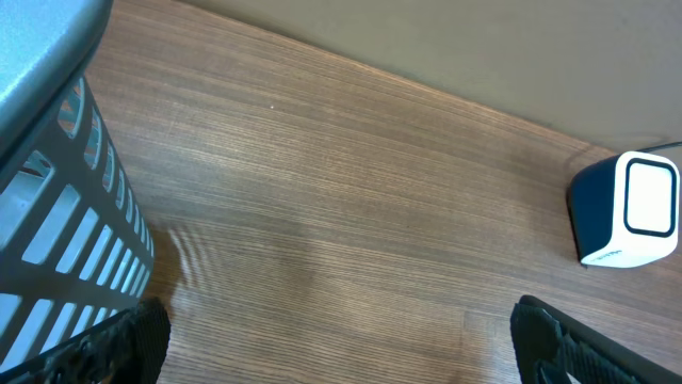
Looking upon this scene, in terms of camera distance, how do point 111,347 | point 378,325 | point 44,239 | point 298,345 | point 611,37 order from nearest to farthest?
point 111,347 → point 44,239 → point 298,345 → point 378,325 → point 611,37

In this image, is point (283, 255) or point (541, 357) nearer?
point (541, 357)

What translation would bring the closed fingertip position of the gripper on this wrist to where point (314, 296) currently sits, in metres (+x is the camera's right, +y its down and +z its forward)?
(-0.026, 0.065, 0.236)

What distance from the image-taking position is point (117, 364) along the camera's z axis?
0.247ft

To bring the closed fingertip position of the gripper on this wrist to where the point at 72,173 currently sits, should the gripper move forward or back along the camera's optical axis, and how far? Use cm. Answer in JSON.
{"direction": "forward", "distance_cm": 3.1}

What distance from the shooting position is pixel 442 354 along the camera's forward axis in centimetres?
33.9

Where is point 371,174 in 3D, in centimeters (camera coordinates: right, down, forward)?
(3.3, -2.2, 39.7)

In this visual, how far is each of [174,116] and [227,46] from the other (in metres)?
0.116

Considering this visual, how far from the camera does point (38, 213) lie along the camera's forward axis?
11.0cm

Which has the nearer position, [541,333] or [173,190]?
[541,333]

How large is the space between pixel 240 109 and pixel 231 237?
0.485 ft

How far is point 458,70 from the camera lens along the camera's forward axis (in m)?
0.440

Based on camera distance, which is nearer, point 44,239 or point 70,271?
point 44,239

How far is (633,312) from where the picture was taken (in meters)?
0.410

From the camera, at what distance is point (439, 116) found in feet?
1.483

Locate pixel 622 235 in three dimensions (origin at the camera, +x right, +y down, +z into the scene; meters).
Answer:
(0.303, 0.045, 0.370)

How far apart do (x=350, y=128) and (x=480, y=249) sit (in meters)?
0.205

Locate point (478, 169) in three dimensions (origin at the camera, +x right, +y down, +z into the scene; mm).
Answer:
(172, -31, 435)

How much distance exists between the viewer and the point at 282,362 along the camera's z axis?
11.96 inches

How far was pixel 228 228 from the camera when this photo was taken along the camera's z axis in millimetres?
336

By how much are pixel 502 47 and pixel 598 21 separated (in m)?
0.090

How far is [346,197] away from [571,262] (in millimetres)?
287

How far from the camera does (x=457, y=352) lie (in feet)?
1.125

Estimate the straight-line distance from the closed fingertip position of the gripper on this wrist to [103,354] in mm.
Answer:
54

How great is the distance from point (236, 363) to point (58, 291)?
19.5cm

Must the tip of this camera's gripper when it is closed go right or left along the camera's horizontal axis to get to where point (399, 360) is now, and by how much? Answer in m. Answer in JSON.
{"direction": "right", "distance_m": 0.055}

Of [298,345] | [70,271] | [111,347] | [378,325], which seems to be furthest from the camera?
[378,325]
